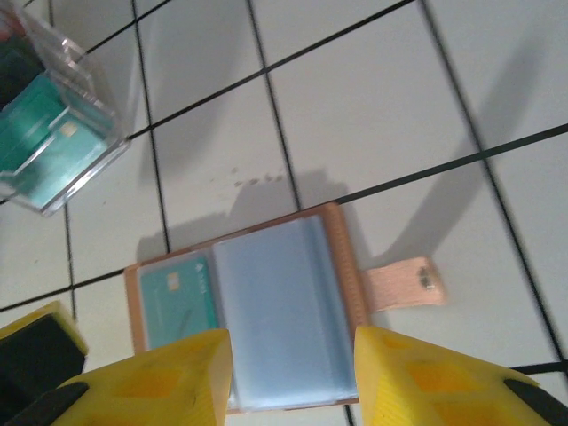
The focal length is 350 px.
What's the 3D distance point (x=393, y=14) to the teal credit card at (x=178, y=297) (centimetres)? approx. 21.5 centimetres
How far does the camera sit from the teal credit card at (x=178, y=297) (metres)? approx. 0.225 metres
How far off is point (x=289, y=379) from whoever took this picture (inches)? approx. 7.5 inches
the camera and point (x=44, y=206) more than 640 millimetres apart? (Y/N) N
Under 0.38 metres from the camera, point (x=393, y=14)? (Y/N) Y
